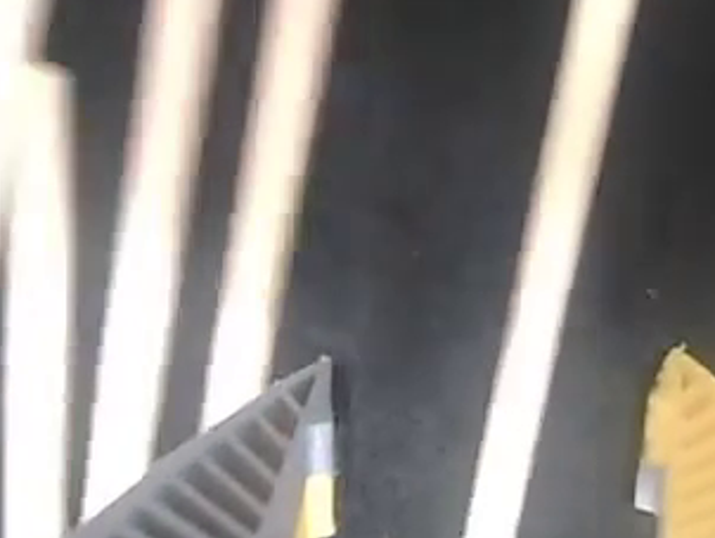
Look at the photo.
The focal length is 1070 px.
Query: Find the distance between the surface at (455,420) and the camera. In cm, please.
Result: Roughly 14.3 cm.
Query: Let me know the depth of the surface at (174,366). In cm, please.
Result: Roughly 14.3 cm.
Query: Estimate the distance from the camera to the surface at (420,536). In cm, please.
Result: Roughly 15.2 cm.
Query: Distance, the surface at (420,536) to the surface at (223,226)? In cm, please.
Result: Roughly 5.3 cm.
